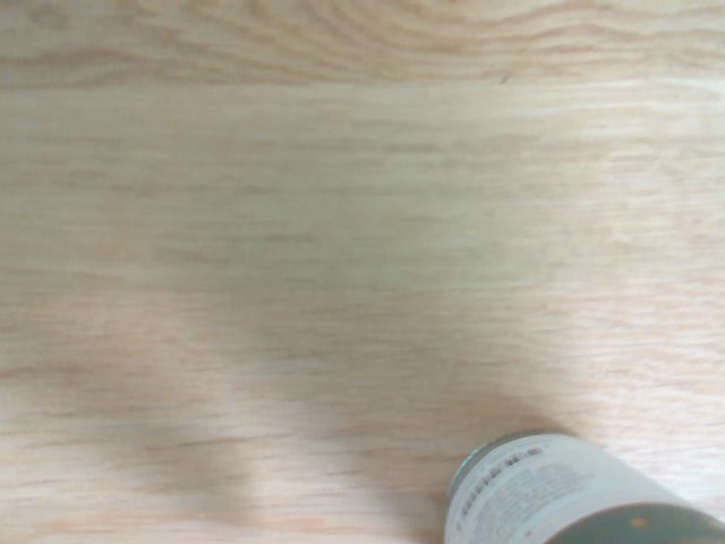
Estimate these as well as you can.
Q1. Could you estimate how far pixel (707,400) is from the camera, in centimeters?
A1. 16.8 cm

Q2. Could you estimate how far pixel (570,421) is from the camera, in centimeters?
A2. 16.6 cm

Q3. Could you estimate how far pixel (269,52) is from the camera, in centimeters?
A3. 16.7 cm

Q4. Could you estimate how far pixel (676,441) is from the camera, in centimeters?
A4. 16.7 cm

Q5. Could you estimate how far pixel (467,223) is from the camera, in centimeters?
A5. 16.7 cm

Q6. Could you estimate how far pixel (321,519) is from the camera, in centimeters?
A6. 16.4 cm

